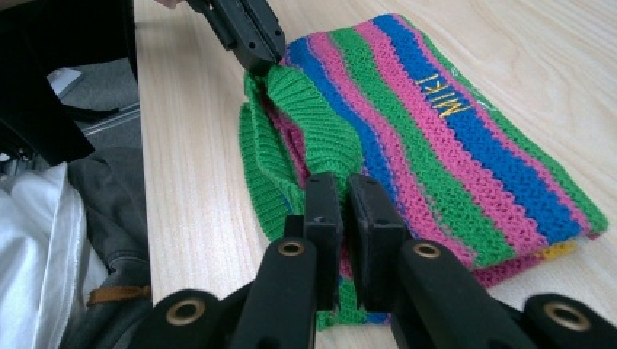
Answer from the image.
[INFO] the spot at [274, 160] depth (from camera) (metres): 0.14
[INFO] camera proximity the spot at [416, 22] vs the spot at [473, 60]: spot at [473, 60]
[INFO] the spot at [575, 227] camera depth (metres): 0.09
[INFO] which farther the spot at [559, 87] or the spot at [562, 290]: spot at [559, 87]
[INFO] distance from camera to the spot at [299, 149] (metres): 0.15
